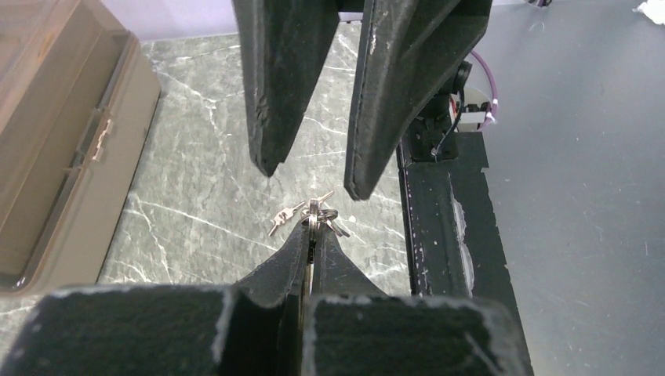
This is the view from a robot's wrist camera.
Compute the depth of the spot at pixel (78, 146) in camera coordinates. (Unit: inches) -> 17.5 inches
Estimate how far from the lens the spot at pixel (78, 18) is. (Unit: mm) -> 465 millimeters
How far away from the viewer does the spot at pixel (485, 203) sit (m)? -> 0.480 meters
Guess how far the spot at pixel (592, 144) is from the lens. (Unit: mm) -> 505 millimeters
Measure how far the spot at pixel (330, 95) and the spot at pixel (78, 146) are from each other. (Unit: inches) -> 15.2 inches
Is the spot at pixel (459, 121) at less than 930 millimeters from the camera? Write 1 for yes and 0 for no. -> 1
